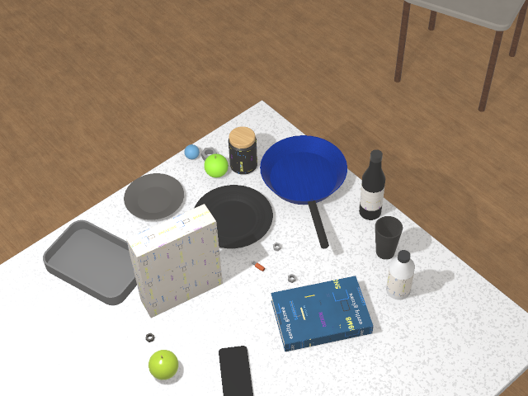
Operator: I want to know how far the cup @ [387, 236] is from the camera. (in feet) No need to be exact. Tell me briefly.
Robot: Maybe 8 feet.
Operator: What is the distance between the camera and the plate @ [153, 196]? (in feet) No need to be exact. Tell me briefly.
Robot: Somewhere near 8 feet.
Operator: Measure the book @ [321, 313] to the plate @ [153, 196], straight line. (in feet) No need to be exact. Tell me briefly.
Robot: ~2 feet
